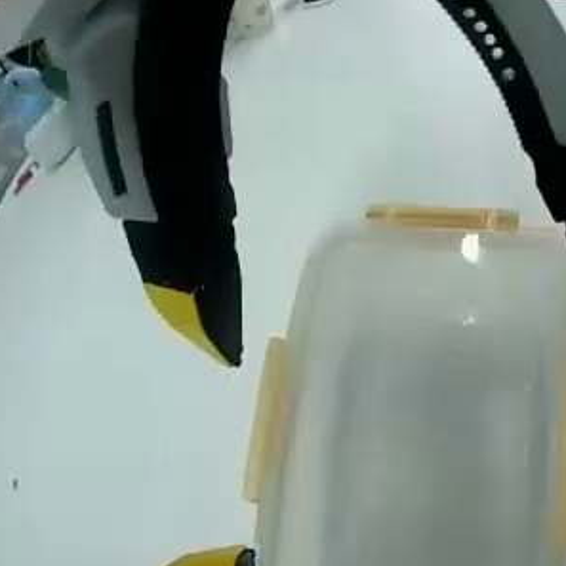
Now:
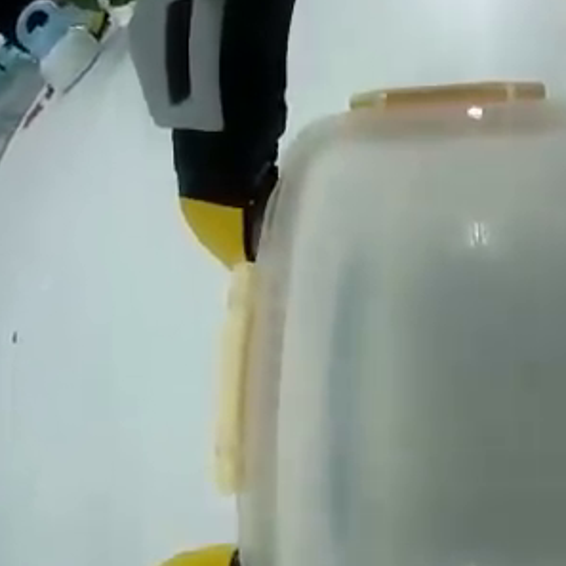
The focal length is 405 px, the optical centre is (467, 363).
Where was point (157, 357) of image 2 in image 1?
out of view
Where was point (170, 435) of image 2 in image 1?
out of view
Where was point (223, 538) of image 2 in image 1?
out of view
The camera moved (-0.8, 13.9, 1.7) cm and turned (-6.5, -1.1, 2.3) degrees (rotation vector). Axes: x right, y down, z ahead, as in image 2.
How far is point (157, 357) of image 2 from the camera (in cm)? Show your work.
Match in image 1: out of view, so can't triangulate
Depth ≈ 17.5 cm
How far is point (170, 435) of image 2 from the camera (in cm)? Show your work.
Match in image 1: out of view, so can't triangulate
Depth ≈ 16.6 cm
